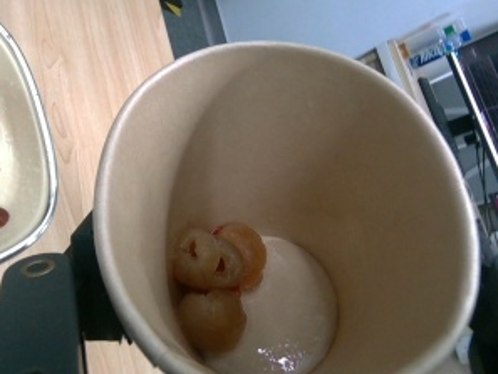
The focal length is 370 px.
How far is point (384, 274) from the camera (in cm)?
9.4
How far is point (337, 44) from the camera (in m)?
1.42
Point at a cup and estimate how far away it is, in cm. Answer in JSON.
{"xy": [344, 165], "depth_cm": 11.1}
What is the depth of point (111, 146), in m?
0.07
